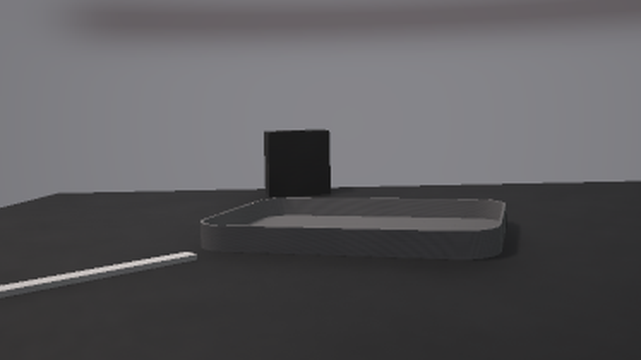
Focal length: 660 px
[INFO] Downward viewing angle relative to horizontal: 6°
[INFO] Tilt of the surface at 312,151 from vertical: 0°
